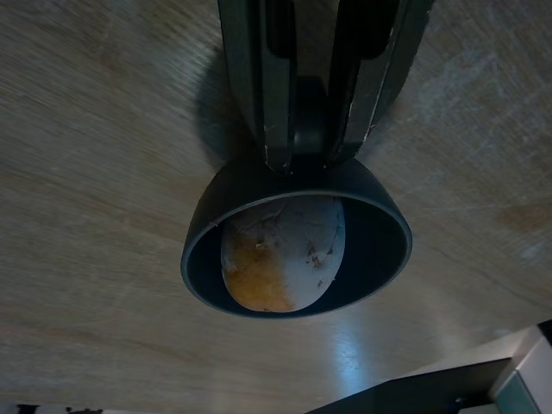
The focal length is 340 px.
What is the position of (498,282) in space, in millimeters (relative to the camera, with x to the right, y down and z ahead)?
(192, 59, 293)

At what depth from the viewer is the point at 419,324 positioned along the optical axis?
14.02 inches

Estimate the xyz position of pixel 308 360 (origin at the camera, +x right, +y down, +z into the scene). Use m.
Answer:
(0.038, 0.179, 0.418)

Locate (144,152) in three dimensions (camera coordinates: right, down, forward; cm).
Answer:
(-6.3, -3.0, 16.0)

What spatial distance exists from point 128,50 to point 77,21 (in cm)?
1.8

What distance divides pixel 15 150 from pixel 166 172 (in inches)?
2.64

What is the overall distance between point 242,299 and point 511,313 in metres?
0.34

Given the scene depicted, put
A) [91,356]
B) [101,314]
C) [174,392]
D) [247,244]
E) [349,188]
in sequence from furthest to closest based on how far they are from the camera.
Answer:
[174,392] > [91,356] > [101,314] > [247,244] > [349,188]

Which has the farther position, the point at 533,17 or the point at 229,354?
the point at 229,354

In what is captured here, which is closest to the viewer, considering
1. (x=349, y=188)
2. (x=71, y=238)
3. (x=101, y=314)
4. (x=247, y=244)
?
(x=349, y=188)

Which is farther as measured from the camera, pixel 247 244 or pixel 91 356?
pixel 91 356

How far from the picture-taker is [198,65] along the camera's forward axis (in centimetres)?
13.0

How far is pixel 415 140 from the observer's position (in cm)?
16.5

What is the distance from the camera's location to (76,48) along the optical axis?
0.12 meters

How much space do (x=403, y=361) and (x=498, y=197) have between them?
329mm

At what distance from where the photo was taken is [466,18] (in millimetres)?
123

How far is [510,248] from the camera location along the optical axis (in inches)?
9.88

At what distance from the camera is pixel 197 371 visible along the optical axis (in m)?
0.42

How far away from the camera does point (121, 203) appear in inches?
7.25

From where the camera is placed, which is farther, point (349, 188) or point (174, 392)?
point (174, 392)

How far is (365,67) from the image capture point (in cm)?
6.7

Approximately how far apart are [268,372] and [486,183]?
361 millimetres

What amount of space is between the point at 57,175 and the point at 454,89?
190 millimetres
